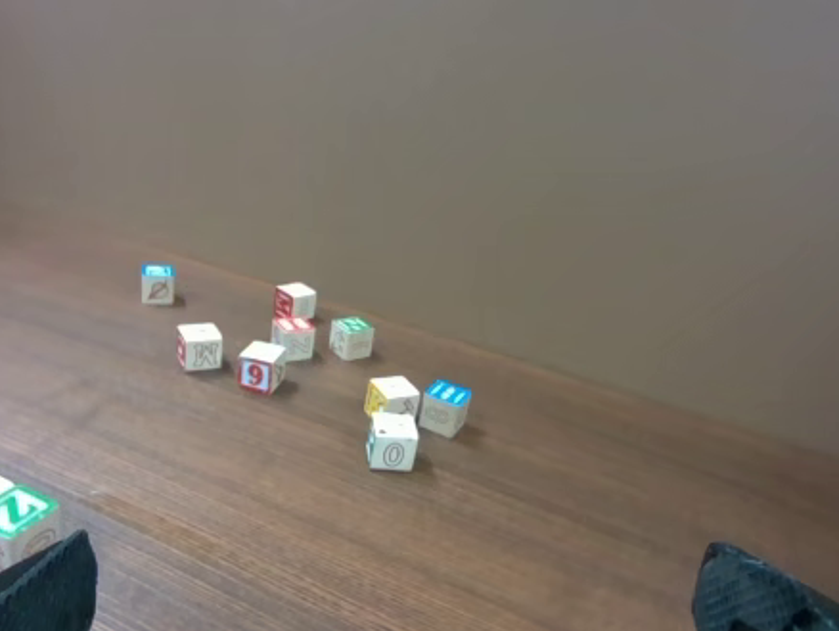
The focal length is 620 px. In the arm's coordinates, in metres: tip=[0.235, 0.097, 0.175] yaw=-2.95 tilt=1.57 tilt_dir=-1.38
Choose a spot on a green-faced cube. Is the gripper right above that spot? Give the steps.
Green-faced cube: at (12, 530)
Spot straight below the gripper: below the picture
Gap right in the picture ≈ -0.158 m
Gap up in the picture ≈ 0.156 m
Picture right, in the arm's axes = (cos(yaw), sin(yaw)) = (cos(-2.95), sin(-2.95)) = (-0.982, -0.190)
Picture up, in the arm's axes = (-sin(yaw), cos(yaw)) = (0.190, -0.982)
Move = gap right · picture right + gap up · picture up = -0.158 · (-0.982, -0.190) + 0.156 · (0.190, -0.982) = (0.185, -0.123) m
New position = tip + move = (0.235, 0.097) + (0.185, -0.123) = (0.420, -0.026) m
Distance to move = √(0.185² + (-0.123)²) = 0.222 m
Lined up (within 0.02 m)? 0.222 ≥ 0.02, so no
